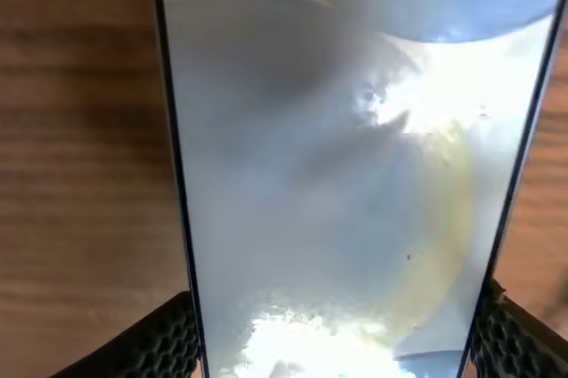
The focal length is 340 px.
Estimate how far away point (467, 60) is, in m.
0.06
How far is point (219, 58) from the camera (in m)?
0.07
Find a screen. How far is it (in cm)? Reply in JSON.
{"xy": [354, 188], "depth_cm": 7.3}
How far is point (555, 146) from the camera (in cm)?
10.1
